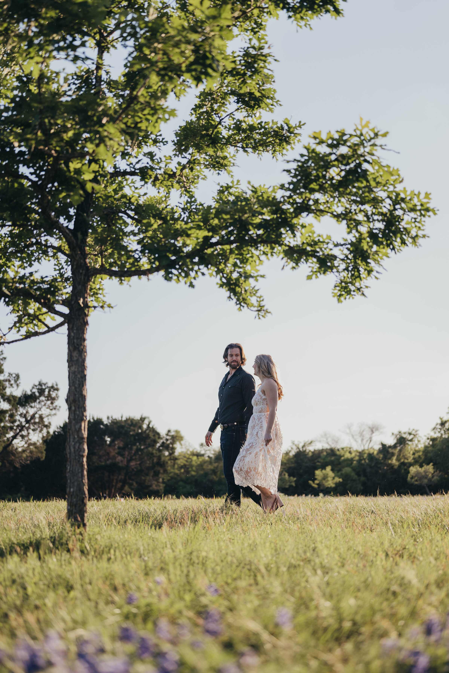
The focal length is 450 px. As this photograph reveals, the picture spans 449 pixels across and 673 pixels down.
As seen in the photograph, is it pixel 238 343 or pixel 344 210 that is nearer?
pixel 344 210

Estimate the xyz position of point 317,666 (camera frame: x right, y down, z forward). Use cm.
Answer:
(45, 159, 216)

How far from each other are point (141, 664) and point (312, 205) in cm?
417

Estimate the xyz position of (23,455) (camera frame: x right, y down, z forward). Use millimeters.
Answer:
(-12532, 7424, 28094)

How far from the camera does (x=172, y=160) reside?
628 cm

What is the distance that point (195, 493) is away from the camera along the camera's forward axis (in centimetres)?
2705

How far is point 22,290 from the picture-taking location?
5.54m

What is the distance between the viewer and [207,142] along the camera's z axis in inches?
244

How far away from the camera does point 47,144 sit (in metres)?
4.38

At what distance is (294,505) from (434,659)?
571 centimetres

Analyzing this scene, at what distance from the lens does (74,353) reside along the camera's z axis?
5.24 metres

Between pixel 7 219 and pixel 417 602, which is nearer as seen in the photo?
pixel 417 602

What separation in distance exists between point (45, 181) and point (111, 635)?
4.12m

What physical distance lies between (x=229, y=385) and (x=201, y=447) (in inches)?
1147

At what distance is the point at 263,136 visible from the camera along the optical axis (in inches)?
248

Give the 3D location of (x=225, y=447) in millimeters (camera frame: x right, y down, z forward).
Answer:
(10, 1756, 7152)

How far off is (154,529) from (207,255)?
131 inches

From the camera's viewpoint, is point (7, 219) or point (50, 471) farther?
point (50, 471)

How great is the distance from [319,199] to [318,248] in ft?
1.77

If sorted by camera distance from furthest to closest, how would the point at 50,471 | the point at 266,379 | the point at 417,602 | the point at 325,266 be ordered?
the point at 50,471, the point at 266,379, the point at 325,266, the point at 417,602

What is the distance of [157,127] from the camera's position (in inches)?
169

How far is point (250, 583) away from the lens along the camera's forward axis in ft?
10.4

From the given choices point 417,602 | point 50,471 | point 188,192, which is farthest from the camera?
point 50,471
